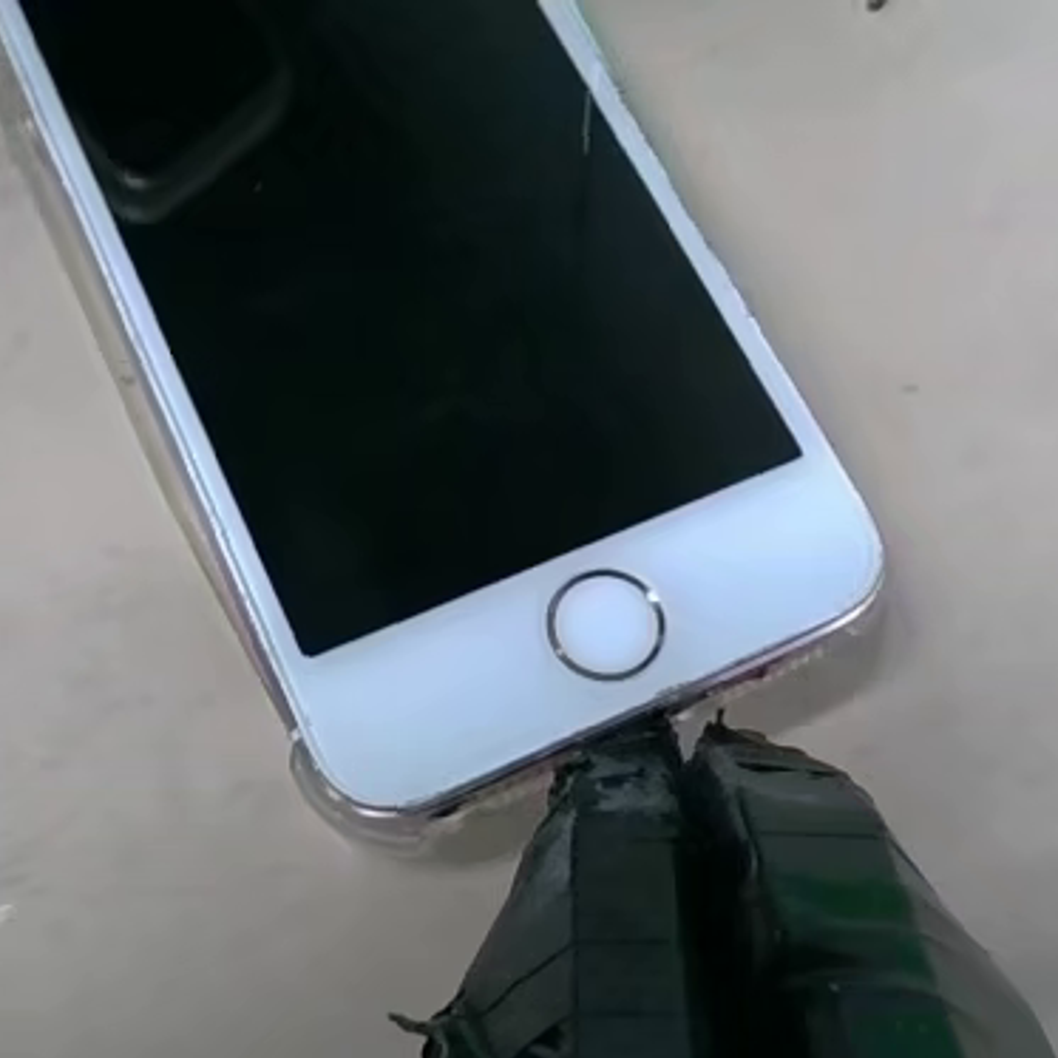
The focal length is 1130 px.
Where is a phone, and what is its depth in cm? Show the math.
Pixel: (506, 483)
Endpoints: (150, 451), (668, 180)
Size in pixels = sqrt((668 - 150)^2 + (451 - 180)^2) = 585 px
True size: about 6.1 cm
Distance = focal length * true size / size in pixels = 1130 * 6.1 / 585 = 11.8 cm
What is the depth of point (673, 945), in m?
0.065
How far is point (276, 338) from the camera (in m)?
0.110
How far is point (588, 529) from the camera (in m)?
0.107
